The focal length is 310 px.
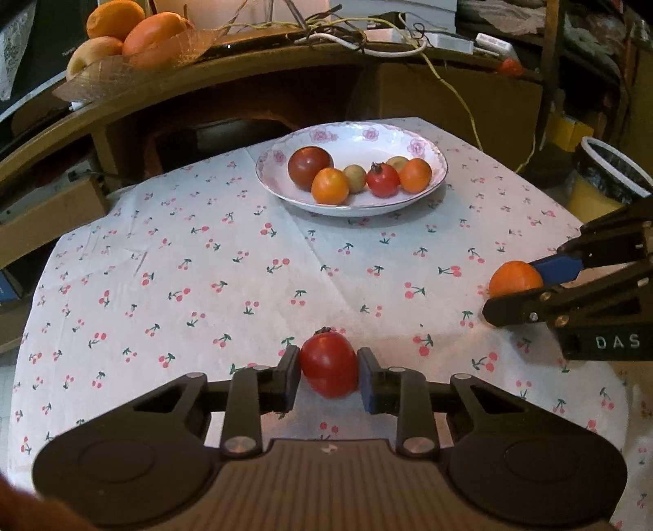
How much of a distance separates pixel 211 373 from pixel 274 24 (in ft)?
2.059

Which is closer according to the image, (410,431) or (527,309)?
(410,431)

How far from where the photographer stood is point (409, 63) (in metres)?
0.368

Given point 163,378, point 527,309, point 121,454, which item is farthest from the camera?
point 163,378

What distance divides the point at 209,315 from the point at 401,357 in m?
0.129

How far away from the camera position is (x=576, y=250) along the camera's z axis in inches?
5.35

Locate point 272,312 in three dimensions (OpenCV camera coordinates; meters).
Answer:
(-0.038, 0.019, 0.199)

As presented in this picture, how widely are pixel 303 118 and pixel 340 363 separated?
432 mm

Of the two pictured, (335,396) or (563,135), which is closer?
(335,396)

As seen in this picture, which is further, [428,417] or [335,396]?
[335,396]

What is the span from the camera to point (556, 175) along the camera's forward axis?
72.9 cm

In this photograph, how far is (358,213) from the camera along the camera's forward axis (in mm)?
224

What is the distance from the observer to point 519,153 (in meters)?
0.553

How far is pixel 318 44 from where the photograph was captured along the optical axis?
0.326 metres

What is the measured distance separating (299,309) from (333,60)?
0.354 meters

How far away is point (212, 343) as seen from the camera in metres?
0.183

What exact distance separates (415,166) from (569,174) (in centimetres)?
93.2

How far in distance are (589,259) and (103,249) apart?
409 mm

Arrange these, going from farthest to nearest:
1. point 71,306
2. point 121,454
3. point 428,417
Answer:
point 71,306 > point 428,417 > point 121,454

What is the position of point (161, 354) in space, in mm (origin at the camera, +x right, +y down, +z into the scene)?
(-111, 47, 176)

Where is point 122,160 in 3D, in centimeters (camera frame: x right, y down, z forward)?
(-28.3, -16.8, 32.2)

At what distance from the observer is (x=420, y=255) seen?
225 millimetres

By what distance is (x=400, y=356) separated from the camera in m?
0.171
